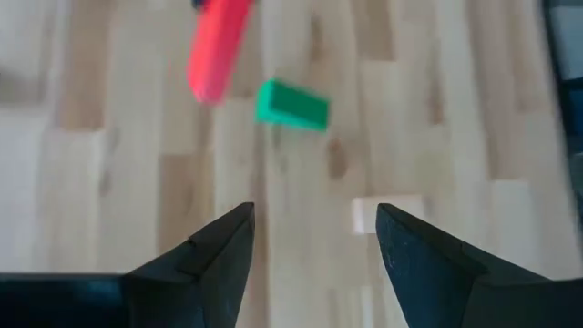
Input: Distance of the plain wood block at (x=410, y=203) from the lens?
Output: About 10.2 inches
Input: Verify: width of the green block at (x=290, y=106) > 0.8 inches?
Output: Yes
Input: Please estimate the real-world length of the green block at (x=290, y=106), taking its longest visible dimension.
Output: About 2.5 inches
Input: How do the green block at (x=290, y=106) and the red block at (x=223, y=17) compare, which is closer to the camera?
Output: The red block
